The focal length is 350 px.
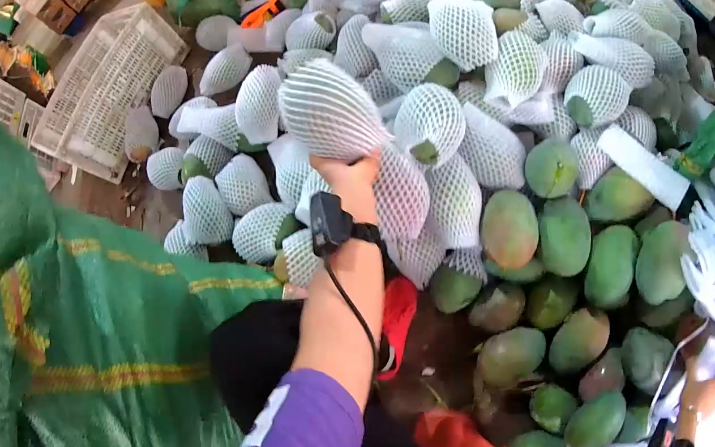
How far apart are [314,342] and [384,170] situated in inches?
13.41

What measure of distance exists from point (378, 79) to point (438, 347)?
58.8 centimetres

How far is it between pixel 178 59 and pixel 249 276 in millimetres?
948

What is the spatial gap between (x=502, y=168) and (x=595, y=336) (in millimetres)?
376

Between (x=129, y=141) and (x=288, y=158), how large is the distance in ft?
2.10

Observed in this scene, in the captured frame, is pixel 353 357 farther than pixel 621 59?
No

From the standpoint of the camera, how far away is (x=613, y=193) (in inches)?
20.03

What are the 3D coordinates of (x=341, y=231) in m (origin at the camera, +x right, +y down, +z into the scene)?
(-0.018, 0.009, 0.380)

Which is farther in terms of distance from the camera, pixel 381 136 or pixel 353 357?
pixel 381 136

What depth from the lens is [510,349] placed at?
0.58 m

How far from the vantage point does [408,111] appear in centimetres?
57.0

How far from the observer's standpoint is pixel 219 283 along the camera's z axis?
58.3cm

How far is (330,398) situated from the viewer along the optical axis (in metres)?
0.24

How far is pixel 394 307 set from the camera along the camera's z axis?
0.65 metres

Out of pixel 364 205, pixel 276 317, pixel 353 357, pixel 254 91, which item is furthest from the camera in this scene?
pixel 254 91

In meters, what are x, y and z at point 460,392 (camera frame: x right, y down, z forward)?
(0.211, 0.353, 0.646)

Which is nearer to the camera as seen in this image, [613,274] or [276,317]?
[276,317]

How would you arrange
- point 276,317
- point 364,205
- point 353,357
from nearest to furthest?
point 353,357 → point 276,317 → point 364,205

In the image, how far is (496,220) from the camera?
55.3 cm

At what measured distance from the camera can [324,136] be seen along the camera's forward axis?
478 millimetres

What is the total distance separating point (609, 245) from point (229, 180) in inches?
32.94

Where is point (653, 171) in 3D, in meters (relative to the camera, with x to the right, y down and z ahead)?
(0.534, -0.120, 0.465)

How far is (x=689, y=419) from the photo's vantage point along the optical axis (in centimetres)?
27.4
